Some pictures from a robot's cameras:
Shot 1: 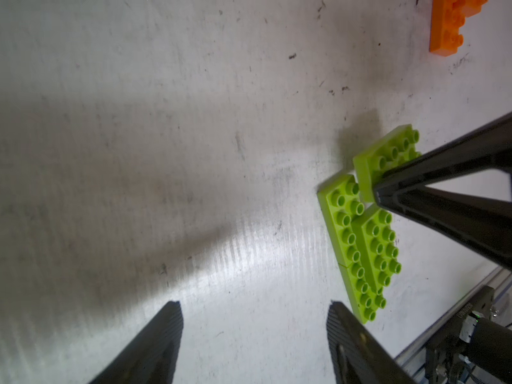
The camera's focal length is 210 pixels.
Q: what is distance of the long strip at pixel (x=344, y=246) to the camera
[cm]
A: 17 cm
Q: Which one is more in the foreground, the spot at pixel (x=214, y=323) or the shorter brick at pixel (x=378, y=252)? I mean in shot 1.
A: The spot at pixel (x=214, y=323)
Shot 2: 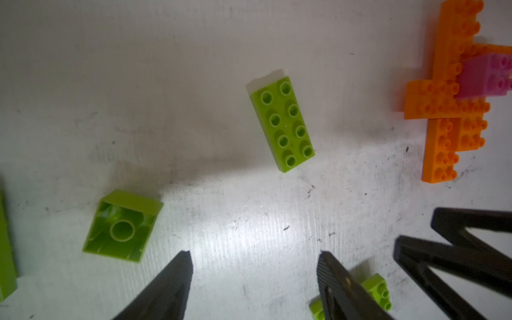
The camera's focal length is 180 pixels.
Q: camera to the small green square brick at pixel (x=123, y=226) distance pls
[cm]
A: 11 cm
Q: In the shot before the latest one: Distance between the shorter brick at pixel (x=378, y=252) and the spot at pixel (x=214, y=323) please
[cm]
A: 13 cm
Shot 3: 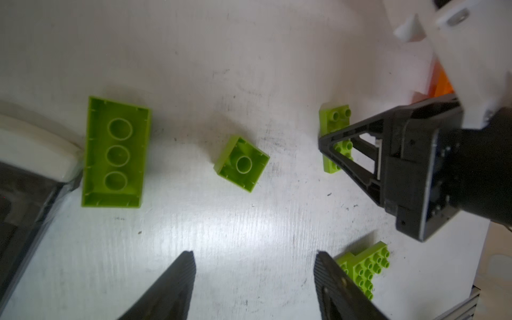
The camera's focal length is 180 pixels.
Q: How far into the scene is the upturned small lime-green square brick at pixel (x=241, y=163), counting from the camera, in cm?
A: 14 cm
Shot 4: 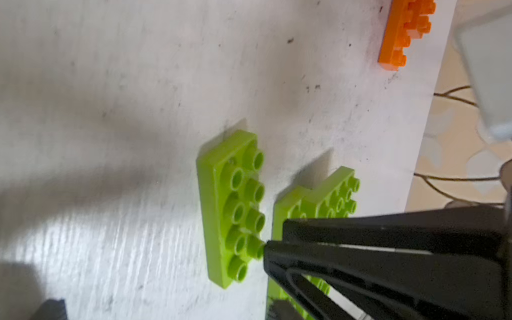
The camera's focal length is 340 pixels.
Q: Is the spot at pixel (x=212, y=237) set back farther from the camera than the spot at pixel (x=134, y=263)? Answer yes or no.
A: Yes
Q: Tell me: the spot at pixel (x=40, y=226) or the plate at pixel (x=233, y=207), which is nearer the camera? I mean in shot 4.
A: The spot at pixel (x=40, y=226)
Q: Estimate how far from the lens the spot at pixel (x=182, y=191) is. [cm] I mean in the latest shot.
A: 13 cm
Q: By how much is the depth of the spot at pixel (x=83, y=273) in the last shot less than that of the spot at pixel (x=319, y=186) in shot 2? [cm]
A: 7 cm
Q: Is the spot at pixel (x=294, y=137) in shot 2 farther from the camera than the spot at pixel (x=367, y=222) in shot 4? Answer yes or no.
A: No
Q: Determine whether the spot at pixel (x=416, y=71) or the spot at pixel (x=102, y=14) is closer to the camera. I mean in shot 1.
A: The spot at pixel (x=102, y=14)
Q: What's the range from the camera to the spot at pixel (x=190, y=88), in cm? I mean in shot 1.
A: 11 cm
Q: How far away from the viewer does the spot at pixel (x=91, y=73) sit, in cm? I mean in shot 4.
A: 8 cm
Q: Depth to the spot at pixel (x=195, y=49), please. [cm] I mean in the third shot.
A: 13 cm
